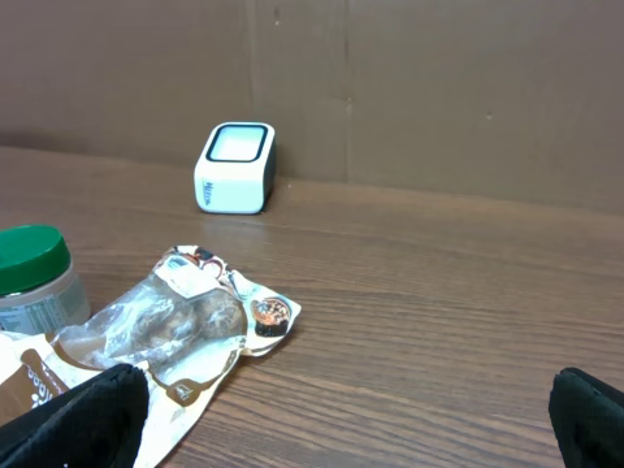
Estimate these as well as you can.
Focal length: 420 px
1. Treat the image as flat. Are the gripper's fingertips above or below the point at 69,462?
above
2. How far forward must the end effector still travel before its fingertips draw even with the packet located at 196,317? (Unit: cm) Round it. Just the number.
20
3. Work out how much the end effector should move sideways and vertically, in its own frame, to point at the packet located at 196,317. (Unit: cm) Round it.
12 to the left / 13 down
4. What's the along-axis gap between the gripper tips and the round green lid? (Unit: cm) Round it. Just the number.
19
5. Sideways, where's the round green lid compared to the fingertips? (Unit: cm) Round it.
24 to the left
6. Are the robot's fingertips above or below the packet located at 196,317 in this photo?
below
